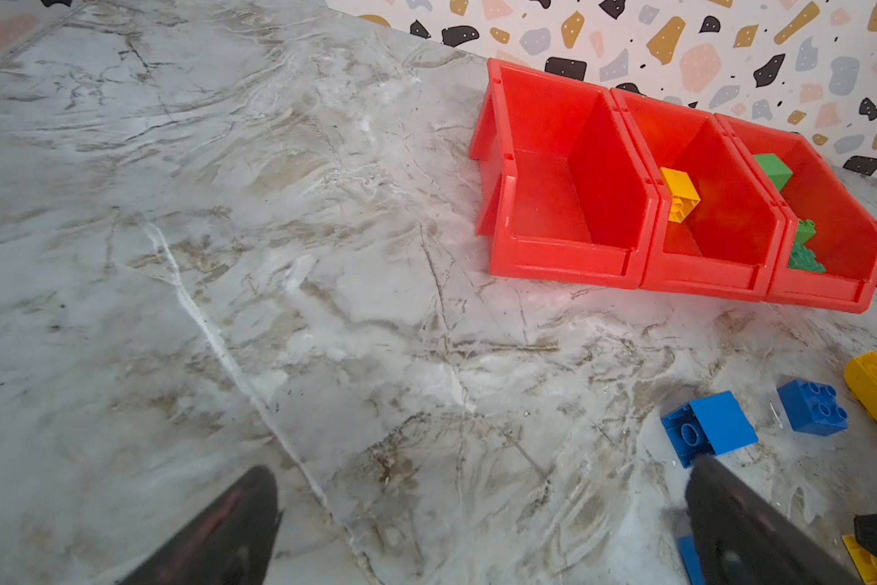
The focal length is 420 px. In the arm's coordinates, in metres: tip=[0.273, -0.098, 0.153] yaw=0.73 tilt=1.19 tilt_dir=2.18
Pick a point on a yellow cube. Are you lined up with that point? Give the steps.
Yellow cube: at (684, 202)
Going straight down, the gripper lands at: (390, 572)
Gap right in the image ≈ 0.245 m
Gap up in the image ≈ 0.274 m
Image right, in the arm's axes = (cos(yaw), sin(yaw)) = (cos(0.73), sin(0.73)) = (0.745, 0.667)
Image up, in the arm's axes = (-sin(yaw), cos(yaw)) = (-0.667, 0.745)
Move = gap right × image right + gap up × image up = 0.245 × (0.745, 0.667) + 0.274 × (-0.667, 0.745) = (0.000, 0.368) m
Goal = tip + move = (0.273, -0.098) + (0.000, 0.368) = (0.273, 0.270) m
Length of the move = √(0.000² + 0.368²) = 0.368 m
Lined up (within 0.02 m)? 0.368 ≥ 0.02, so no
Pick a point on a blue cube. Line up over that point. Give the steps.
Blue cube: at (816, 414)
Going straight down, the gripper lands at: (390, 572)
Gap right in the image ≈ 0.295 m
Gap up in the image ≈ 0.089 m
Image right, in the arm's axes = (cos(yaw), sin(yaw)) = (cos(0.73), sin(0.73)) = (0.745, 0.667)
Image up, in the arm's axes = (-sin(yaw), cos(yaw)) = (-0.667, 0.745)
Move = gap right × image right + gap up × image up = 0.295 × (0.745, 0.667) + 0.089 × (-0.667, 0.745) = (0.160, 0.263) m
Goal = tip + move = (0.273, -0.098) + (0.160, 0.263) = (0.433, 0.165) m
Length of the move = √(0.160² + 0.263²) = 0.308 m
Lined up before the move (within 0.02 m)? 0.308 ≥ 0.02, so no
